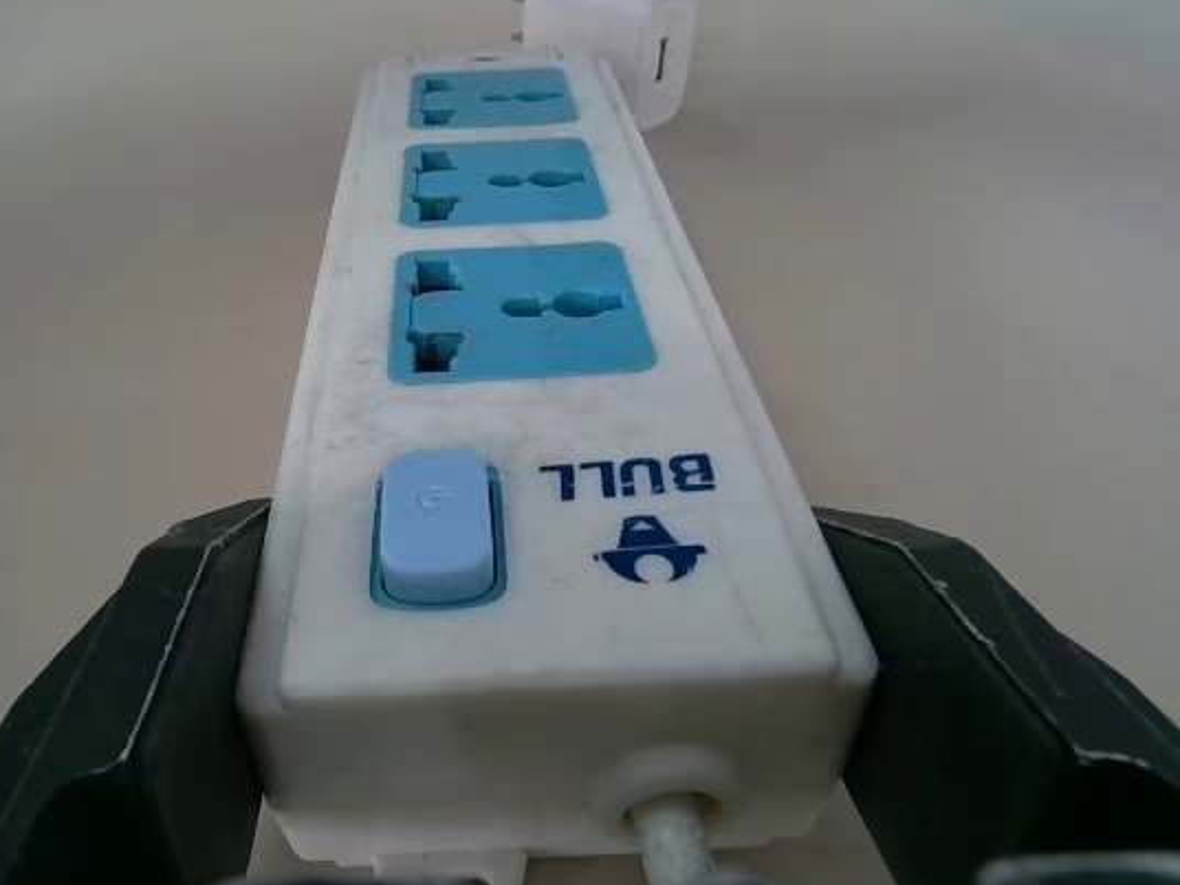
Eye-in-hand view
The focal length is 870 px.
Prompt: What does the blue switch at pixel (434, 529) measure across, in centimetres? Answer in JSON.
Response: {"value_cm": 1.1}

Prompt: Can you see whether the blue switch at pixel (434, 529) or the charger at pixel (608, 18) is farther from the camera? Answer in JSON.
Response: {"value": "charger"}

